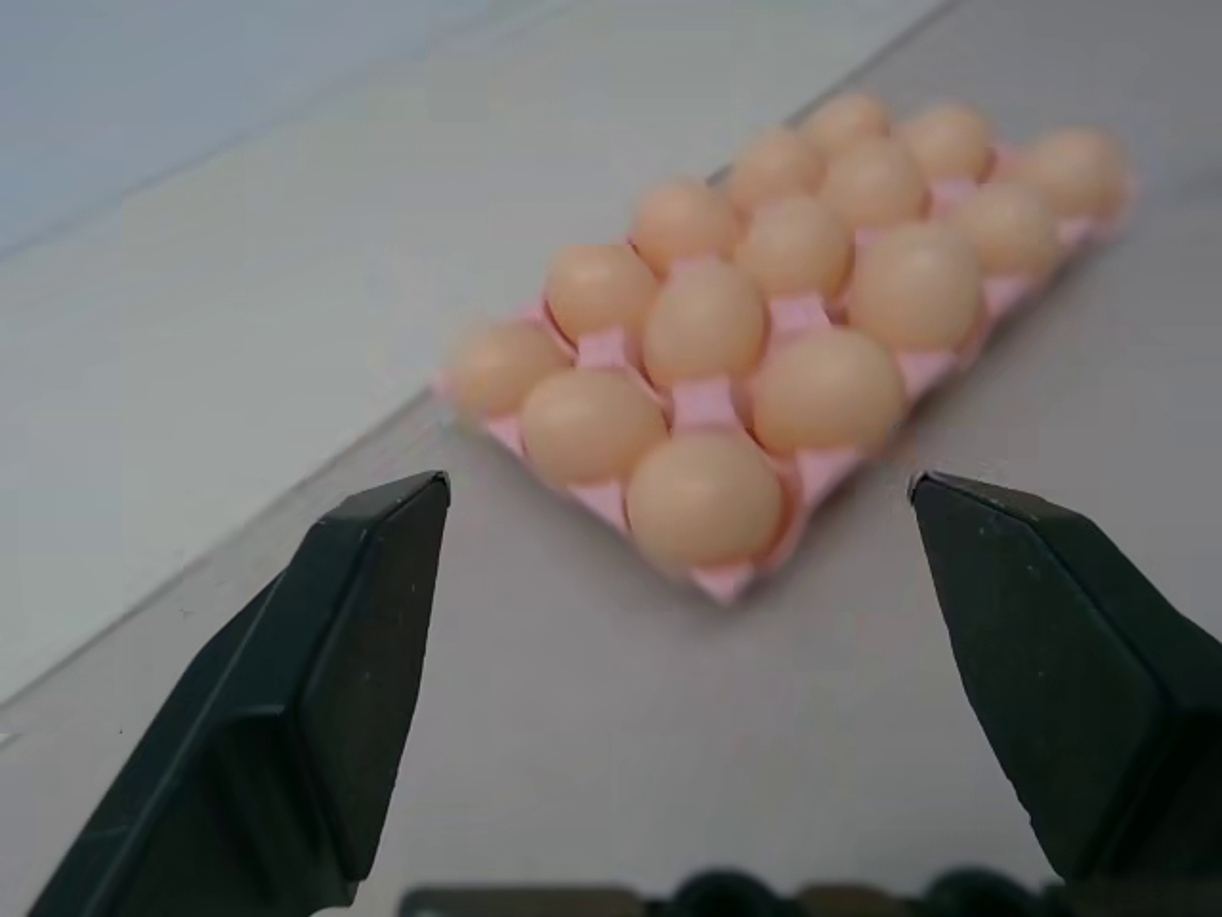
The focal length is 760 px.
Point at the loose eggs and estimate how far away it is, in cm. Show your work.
Location: (705, 501)
Endpoints: (625, 505), (785, 500)
Apparent span = √((785 − 625)² + (505 − 500)²) = 160 px
Physical span ≈ 4.2 cm
Distance from the camera = focal length × physical span / apparent span = 760 × 4.2 / 160 = 19.9 cm
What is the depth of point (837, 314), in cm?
23.5
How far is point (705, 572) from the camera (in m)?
0.19
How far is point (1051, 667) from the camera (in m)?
0.07
